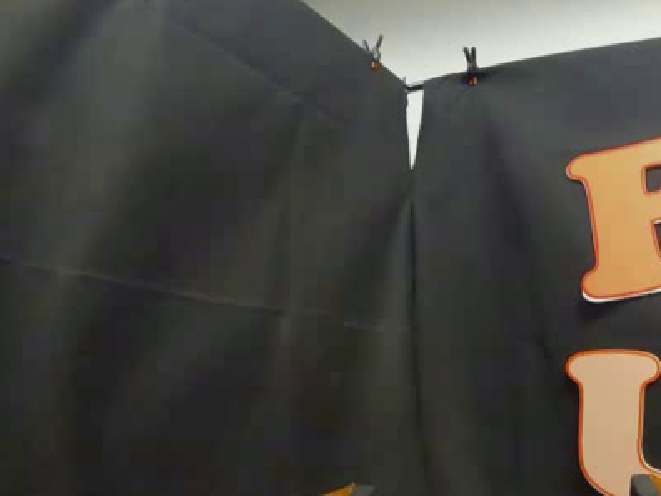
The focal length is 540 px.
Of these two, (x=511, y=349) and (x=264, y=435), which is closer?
(x=264, y=435)

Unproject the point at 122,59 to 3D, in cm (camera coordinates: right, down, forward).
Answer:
(-27.6, -25.2, 59.3)

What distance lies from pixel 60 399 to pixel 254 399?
0.270 metres

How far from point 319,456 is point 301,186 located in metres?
0.459

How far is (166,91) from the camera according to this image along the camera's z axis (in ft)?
2.113

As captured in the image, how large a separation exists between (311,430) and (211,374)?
0.620ft

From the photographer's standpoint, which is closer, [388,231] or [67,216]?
[67,216]

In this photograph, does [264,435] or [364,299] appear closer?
[264,435]

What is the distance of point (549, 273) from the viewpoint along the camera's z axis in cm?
84.6

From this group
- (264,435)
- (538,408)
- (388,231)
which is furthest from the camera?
(388,231)

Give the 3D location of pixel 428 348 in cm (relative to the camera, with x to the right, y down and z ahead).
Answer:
(16.6, 20.1, 91.4)

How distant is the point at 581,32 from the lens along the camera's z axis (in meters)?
1.576

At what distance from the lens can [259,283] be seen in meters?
0.733

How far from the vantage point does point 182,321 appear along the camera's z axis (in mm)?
632

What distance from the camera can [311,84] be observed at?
88.2cm

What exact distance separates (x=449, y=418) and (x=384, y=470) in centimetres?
15.6

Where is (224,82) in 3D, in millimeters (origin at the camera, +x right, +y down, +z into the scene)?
(-164, -259, 724)

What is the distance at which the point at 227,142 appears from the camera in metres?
0.723

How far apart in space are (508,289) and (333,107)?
1.585 feet

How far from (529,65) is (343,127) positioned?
1.454 feet

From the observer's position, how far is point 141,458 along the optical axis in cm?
54.6

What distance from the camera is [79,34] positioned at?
21.39 inches

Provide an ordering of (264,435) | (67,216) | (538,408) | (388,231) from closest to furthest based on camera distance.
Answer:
(67,216), (264,435), (538,408), (388,231)
